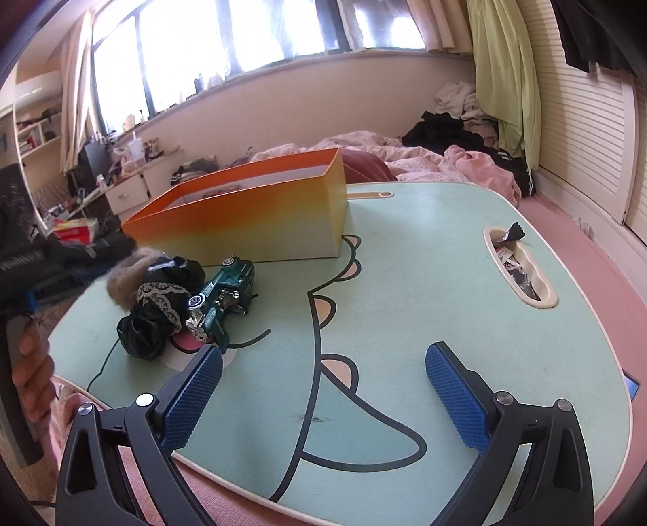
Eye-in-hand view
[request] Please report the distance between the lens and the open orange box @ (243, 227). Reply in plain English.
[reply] The depth is 20.0 cm.
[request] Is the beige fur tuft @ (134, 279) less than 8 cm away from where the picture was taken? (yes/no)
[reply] No
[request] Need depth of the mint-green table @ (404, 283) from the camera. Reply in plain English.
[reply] About 16.5 cm from the camera.
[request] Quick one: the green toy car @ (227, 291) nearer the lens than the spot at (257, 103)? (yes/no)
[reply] Yes
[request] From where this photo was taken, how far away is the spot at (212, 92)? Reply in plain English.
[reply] 106.4 cm.
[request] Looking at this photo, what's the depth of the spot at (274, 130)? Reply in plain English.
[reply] Its depth is about 121.1 cm.
